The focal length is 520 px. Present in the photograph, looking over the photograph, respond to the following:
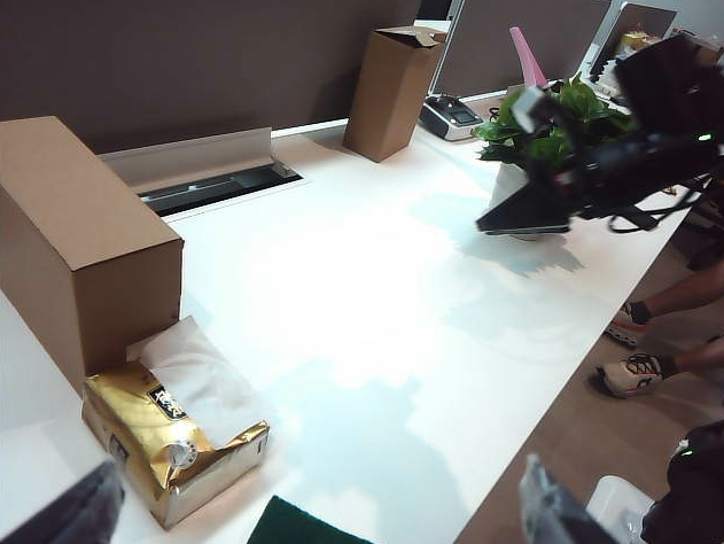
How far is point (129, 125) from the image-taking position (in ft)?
2.568

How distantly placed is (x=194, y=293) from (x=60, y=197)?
228 mm

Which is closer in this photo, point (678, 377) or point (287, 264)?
point (287, 264)

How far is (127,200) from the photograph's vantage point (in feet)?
1.535

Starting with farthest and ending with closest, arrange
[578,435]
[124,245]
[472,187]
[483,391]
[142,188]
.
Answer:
[578,435] > [472,187] > [142,188] > [483,391] > [124,245]

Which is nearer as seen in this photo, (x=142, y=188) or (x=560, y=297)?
(x=142, y=188)

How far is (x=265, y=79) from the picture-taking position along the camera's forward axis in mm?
927

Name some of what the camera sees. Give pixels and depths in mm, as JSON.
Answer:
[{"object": "green plant", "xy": [545, 126], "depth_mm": 475}]

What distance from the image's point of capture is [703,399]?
82.29 inches

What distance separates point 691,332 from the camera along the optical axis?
2473mm

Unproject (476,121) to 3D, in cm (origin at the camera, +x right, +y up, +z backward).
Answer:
(30.5, 40.1, -138.3)

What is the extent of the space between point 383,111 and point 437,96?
0.410m

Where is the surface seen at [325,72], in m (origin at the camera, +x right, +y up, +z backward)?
(-0.072, 0.393, -1.032)

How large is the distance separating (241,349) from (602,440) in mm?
1578

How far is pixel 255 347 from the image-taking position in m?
0.609

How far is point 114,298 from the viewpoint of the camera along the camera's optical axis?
17.02 inches

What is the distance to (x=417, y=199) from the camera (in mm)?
1023
